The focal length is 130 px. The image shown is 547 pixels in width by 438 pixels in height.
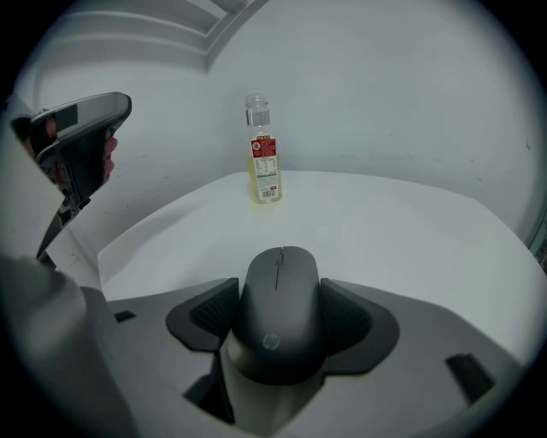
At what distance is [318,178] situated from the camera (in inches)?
16.21

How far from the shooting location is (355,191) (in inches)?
11.84

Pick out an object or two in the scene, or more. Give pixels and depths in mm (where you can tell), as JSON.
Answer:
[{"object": "dark computer mouse", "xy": [279, 329], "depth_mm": 58}, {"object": "white bench", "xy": [410, 231]}]

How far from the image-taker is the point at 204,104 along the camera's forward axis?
0.621 m

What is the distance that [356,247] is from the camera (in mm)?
146

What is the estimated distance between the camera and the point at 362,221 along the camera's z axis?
0.191 meters

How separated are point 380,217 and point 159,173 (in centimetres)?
88.6

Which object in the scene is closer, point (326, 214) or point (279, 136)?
point (326, 214)

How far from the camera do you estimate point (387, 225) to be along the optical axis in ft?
0.571

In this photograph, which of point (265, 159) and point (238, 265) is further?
point (265, 159)

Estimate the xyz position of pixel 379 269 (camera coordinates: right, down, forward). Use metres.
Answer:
(0.114, 0.058, 0.113)

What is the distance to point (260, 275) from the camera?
0.305 feet

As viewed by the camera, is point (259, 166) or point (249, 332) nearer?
point (249, 332)

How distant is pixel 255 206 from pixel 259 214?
0.036 metres

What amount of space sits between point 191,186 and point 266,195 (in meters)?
0.695

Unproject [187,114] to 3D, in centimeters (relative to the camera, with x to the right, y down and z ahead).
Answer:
(-52.1, -61.2, 55.4)

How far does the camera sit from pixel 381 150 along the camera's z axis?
18.09 inches

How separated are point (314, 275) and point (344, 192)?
10.53 inches
